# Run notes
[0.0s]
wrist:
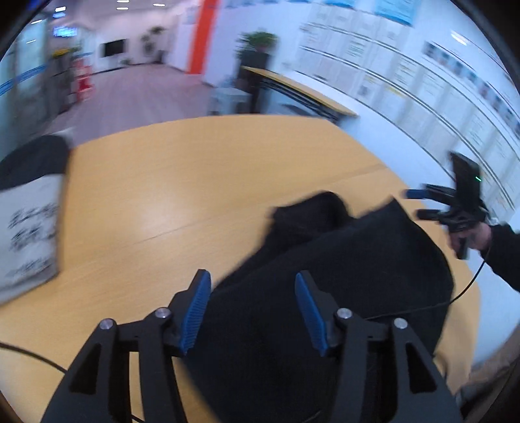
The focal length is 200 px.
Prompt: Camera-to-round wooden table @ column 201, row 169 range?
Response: 14.6 inches

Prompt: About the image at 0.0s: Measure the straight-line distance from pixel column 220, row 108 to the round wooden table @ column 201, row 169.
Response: 67.7 inches

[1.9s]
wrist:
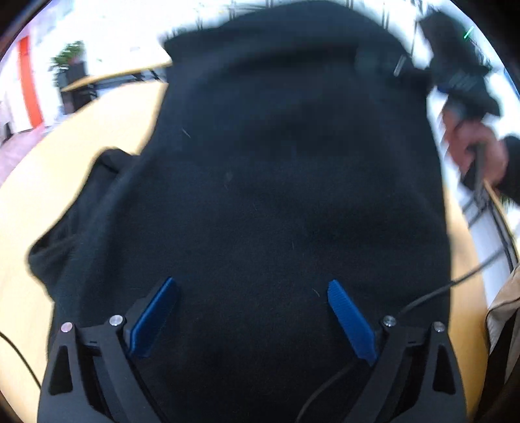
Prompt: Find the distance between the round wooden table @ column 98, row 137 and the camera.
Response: 11.8 inches

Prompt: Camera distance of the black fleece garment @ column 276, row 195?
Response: 5.6 inches

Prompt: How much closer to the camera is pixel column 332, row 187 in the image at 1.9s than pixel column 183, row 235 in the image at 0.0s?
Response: 5.3 inches

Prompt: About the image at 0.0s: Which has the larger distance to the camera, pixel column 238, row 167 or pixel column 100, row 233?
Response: Pixel column 238, row 167

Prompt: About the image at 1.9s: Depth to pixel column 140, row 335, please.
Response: 2.7 inches

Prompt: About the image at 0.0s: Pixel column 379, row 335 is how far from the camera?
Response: 2.4 inches

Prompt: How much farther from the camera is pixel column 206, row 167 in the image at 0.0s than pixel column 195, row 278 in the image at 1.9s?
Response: 9.9 inches

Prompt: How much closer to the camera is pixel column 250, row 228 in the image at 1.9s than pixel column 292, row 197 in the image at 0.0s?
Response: 9.5 inches

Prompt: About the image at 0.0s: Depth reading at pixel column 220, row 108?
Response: 68.0 inches

